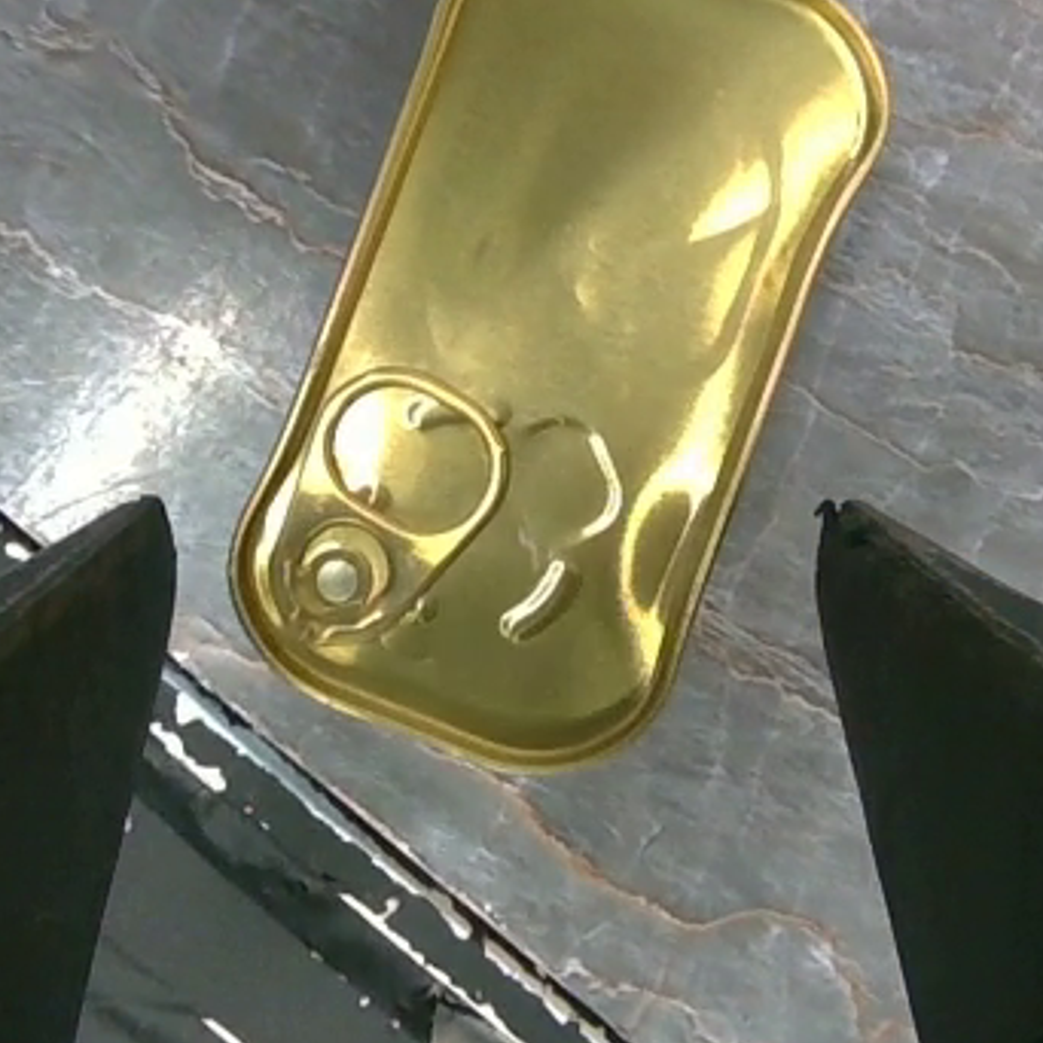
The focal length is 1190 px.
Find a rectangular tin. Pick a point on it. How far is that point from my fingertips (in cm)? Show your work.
Where the fingertips would meet: at (491, 544), depth ≈ 14.9 cm
Rectangular tin: at (645, 117), depth ≈ 14.2 cm
Forward = object depth - fingertip depth = 14.2 - 14.9 = -0.7 cm
Right of the fingertips ≈ 1.8 cm
Down from the fingertips ≈ -5.2 cm
Total distance = sqrt(forward^2 + right^2 + down^2) = sqrt((-0.7)^2 + 1.8^2 + (-5.2)^2) = 5.5 cm
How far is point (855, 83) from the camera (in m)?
0.14
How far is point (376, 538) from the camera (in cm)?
14.2
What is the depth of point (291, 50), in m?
0.19
